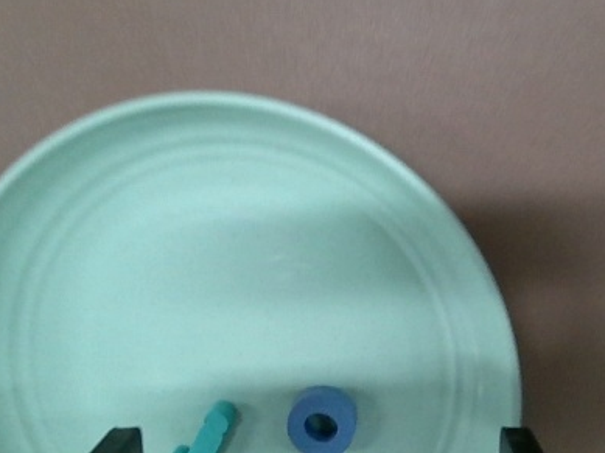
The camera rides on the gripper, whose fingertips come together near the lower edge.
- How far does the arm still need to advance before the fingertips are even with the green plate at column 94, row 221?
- 0.050 m
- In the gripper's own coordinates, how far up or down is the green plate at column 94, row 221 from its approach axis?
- up 0.055 m
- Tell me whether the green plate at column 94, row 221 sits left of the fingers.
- yes
